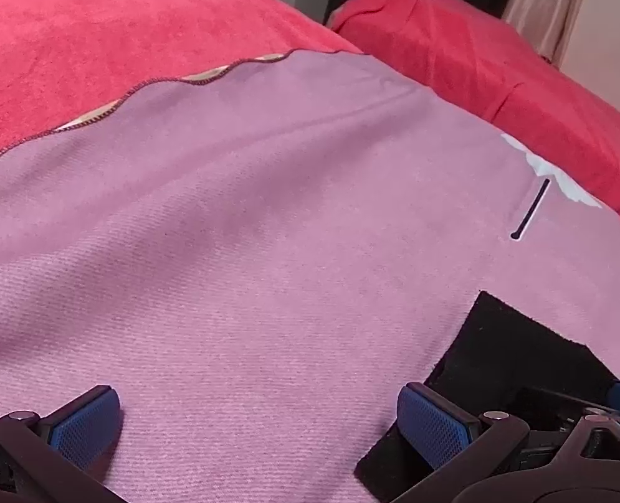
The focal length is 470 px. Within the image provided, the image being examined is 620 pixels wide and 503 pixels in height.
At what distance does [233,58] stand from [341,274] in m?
0.180

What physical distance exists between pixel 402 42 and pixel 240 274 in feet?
2.482

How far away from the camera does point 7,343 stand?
0.137m

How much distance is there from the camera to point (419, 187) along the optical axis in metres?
0.286

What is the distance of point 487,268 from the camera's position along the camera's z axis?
0.834 feet

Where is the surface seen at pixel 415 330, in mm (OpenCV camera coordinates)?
(49, 36, 208)

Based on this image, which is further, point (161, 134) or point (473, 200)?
point (473, 200)

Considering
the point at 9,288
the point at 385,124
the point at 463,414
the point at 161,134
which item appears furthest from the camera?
the point at 385,124

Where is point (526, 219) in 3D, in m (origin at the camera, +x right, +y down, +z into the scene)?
(0.152, -0.024, 0.301)

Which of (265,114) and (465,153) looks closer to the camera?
(265,114)

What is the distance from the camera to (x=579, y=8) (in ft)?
3.535

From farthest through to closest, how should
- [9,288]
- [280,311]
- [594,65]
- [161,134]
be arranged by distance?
[594,65] → [161,134] → [280,311] → [9,288]

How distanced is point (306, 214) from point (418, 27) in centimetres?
75.4

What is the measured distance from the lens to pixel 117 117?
225mm

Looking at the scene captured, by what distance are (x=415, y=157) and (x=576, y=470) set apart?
0.858ft

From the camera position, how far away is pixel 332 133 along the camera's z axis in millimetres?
278

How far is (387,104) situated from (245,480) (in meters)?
0.282

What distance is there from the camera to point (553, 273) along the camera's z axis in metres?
0.267

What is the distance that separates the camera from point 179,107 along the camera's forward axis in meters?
0.252

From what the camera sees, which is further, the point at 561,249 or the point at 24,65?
the point at 561,249

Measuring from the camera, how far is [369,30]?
83.2 cm

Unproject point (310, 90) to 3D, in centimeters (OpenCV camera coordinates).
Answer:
(0.2, -11.4, 31.5)

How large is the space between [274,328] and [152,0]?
252mm
